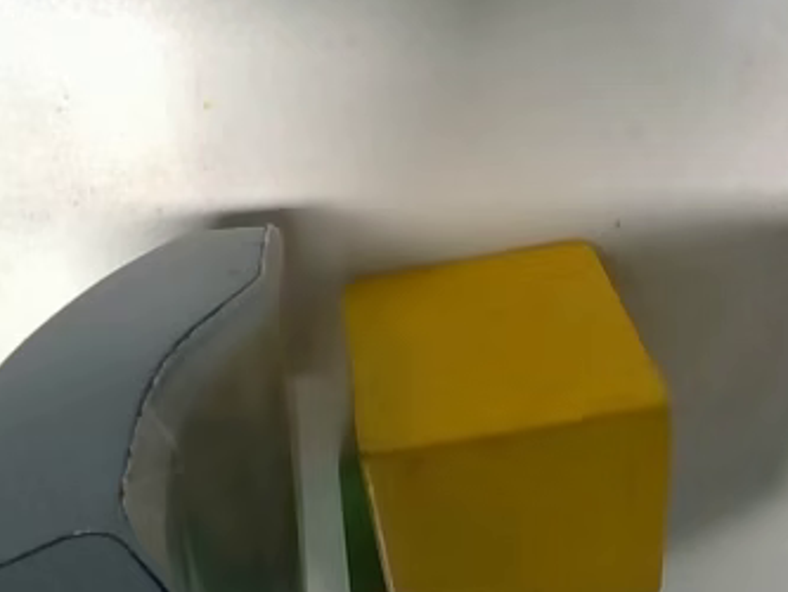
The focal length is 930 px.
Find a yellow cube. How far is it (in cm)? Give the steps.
Location: (507, 387)
Opposite edges: (364, 461), (665, 411)
Size in the image = √((665 - 364)² + (461 - 411)²) = 305 px
True size ≈ 3.9 cm
Depth = focal length × true size / size in the image = 930 × 3.9 / 305 = 11.9 cm
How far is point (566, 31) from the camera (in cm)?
12.8
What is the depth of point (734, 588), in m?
0.203
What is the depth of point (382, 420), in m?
0.124
